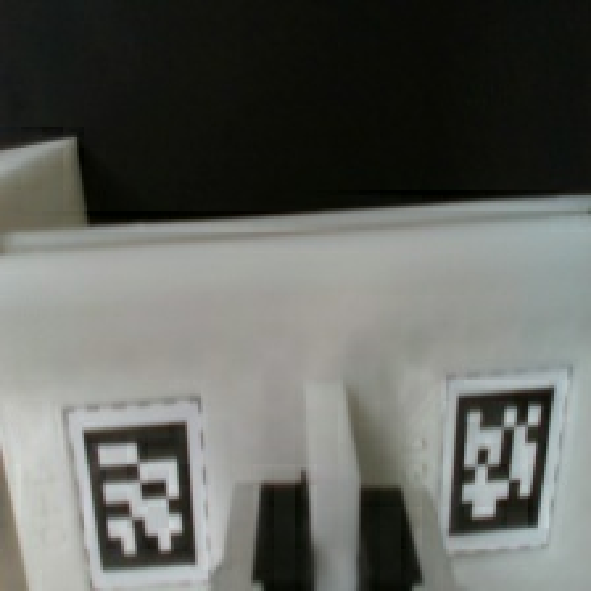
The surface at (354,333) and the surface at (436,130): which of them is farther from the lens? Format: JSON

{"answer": "surface at (436,130)"}

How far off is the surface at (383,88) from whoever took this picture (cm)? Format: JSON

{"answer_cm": 12.8}

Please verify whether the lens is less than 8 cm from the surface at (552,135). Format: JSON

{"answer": false}

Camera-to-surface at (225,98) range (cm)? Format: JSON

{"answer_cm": 12.6}

